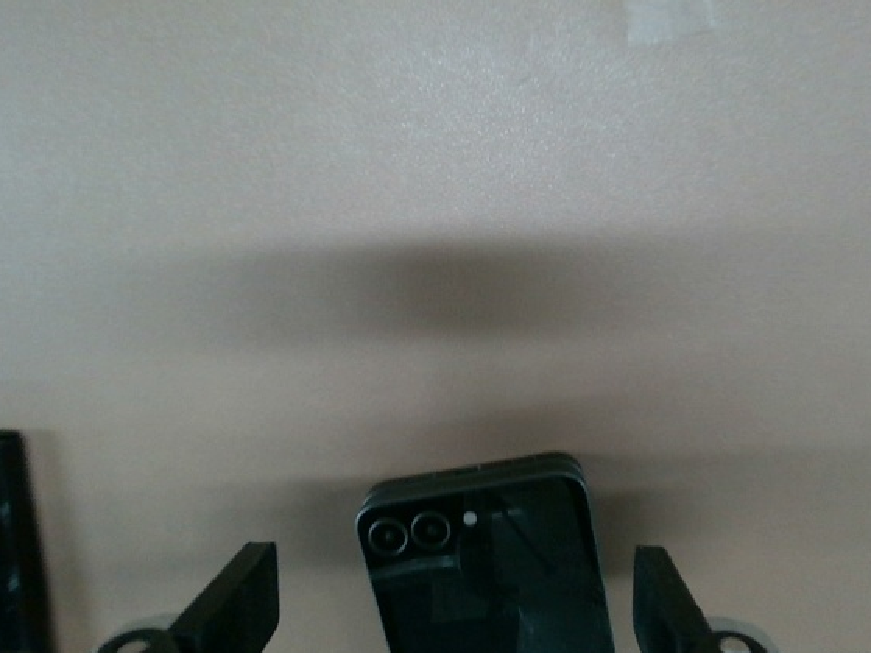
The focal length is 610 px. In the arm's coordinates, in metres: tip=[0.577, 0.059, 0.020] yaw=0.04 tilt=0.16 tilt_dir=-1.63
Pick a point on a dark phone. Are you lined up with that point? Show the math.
Dark phone: at (491, 582)
Where the gripper would land: (461, 527)
Gap right in the picture ≈ 0.008 m
Gap up in the picture ≈ -0.017 m
Picture right, in the arm's axes = (cos(yaw), sin(yaw)) = (cos(0.04), sin(0.04)) = (0.999, 0.040)
Picture up, in the arm's axes = (-sin(yaw), cos(yaw)) = (-0.040, 0.999)
Move = gap right × picture right + gap up × picture up = 0.008 × (0.999, 0.040) + (-0.017) × (-0.040, 0.999) = (0.009, -0.017) m
New position = tip + move = (0.577, 0.059) + (0.009, -0.017) = (0.586, 0.042) m
Distance to move = √(0.009² + (-0.017)²) = 0.019 m
Lined up (within 0.02 m)? 0.019 < 0.02, so yes
